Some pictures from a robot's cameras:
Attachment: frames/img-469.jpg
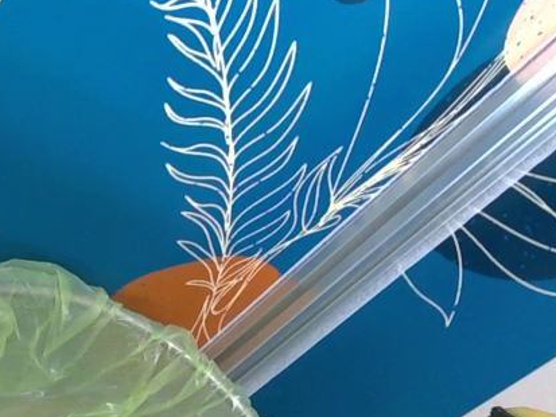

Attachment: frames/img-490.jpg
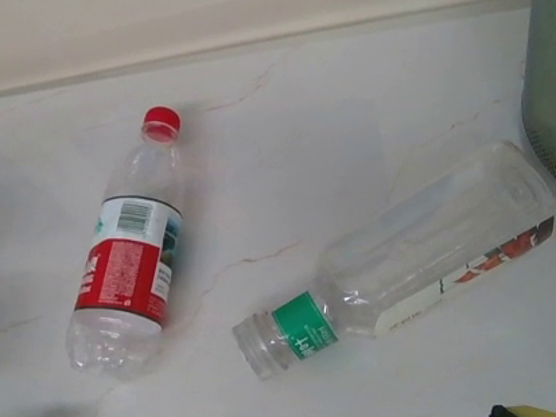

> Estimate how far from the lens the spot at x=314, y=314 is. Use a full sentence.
The camera depth at the spot at x=314, y=314 is 0.318 m.
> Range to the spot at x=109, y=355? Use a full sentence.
The distance between the camera and the spot at x=109, y=355 comes out to 0.336 m.
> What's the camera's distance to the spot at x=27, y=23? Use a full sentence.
The estimated depth of the spot at x=27, y=23 from the camera is 0.551 m.
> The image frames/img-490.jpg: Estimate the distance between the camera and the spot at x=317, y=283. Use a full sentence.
The distance between the camera and the spot at x=317, y=283 comes out to 0.329 m.
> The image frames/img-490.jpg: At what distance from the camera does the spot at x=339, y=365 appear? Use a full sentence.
The camera depth at the spot at x=339, y=365 is 0.345 m.
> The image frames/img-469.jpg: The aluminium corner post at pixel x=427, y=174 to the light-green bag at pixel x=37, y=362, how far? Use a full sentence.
The 3D distance between the aluminium corner post at pixel x=427, y=174 and the light-green bag at pixel x=37, y=362 comes to 0.263 m.
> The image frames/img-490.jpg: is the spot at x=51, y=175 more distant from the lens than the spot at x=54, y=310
Yes
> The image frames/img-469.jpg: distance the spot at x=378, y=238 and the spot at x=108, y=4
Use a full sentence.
The estimated distance from the spot at x=108, y=4 to the spot at x=378, y=238 is 0.230 m.
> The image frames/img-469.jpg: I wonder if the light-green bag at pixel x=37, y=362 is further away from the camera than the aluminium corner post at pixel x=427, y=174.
No
